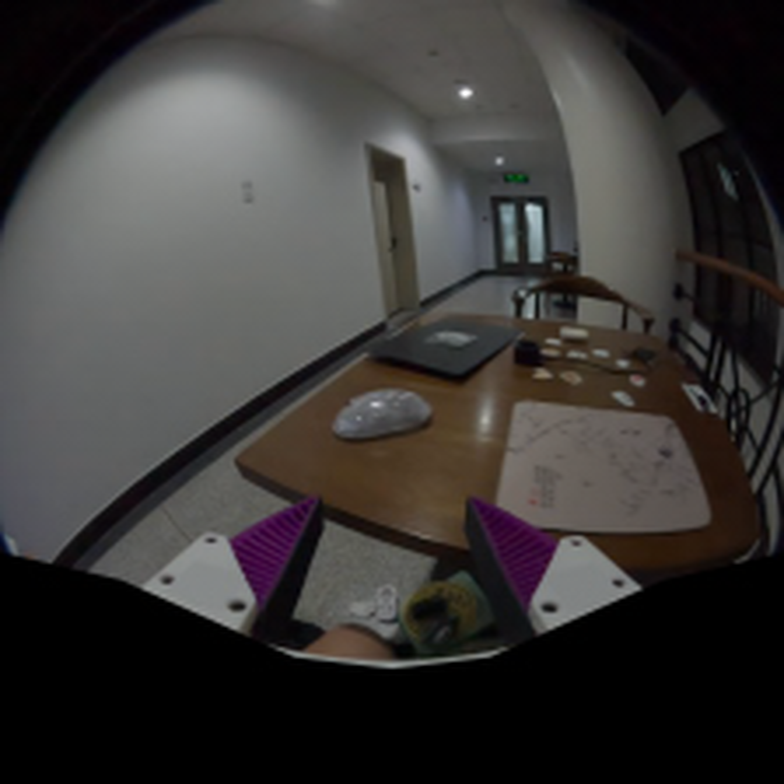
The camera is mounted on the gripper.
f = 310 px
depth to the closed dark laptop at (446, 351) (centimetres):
54
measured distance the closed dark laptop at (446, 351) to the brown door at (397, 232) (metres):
3.57
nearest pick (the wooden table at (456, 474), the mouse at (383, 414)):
wooden table
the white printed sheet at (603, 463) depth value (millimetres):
252
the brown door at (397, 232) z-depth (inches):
139
